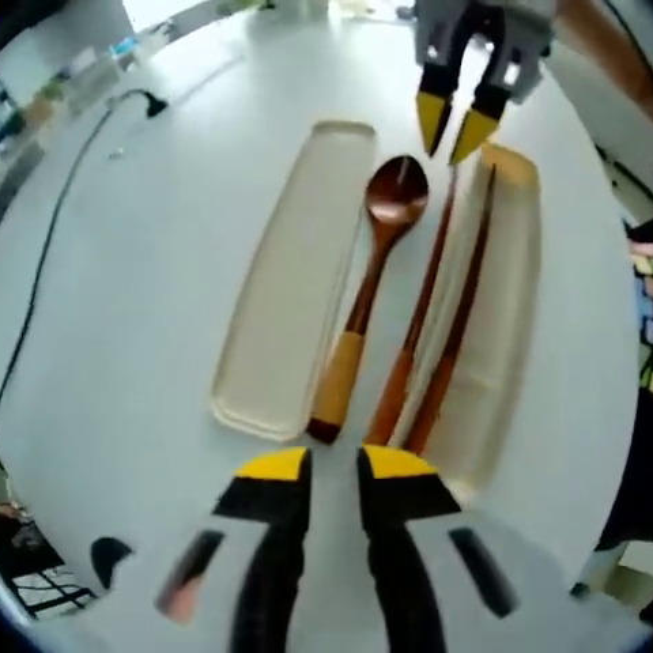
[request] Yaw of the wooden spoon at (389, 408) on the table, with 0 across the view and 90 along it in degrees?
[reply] 67
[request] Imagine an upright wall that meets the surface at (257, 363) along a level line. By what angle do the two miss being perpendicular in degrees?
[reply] 0
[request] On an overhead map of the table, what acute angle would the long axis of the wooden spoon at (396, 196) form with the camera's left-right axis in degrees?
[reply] 67
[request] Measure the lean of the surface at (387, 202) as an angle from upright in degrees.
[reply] 79
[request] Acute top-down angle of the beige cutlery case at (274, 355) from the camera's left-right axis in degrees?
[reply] 77
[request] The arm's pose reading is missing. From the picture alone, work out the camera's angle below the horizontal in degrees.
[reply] 72
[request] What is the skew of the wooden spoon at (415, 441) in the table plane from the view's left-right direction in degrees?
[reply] 65
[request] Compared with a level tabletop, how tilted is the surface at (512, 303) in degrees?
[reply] 0
